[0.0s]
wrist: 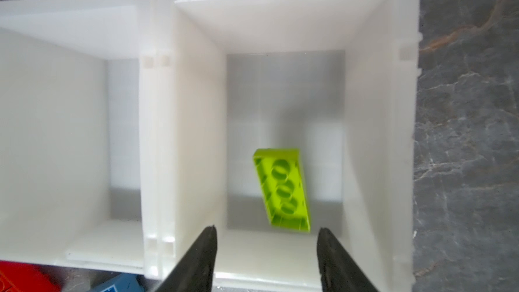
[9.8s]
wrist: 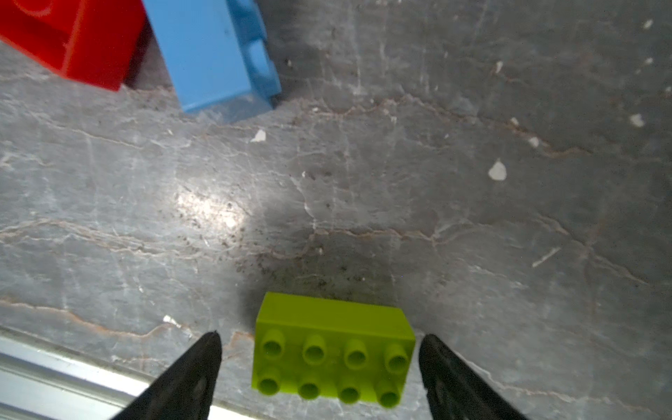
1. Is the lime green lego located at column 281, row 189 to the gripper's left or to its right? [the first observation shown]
right
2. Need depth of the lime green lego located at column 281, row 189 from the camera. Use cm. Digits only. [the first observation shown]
13
